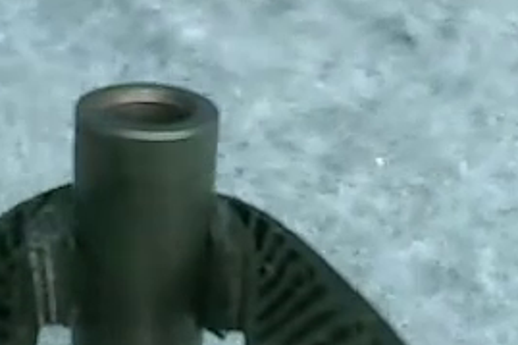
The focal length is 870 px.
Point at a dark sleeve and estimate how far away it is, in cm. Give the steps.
Location: (143, 168)
Edges: (73, 230), (208, 232)
Size in the image = sqrt((208 - 73)^2 + (232 - 230)^2) = 135 px
True size ≈ 1.7 cm
Depth = focal length * true size / size in the image = 870 * 1.7 / 135 = 11.0 cm
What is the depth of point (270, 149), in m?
0.152
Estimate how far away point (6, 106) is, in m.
0.152
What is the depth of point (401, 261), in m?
0.155
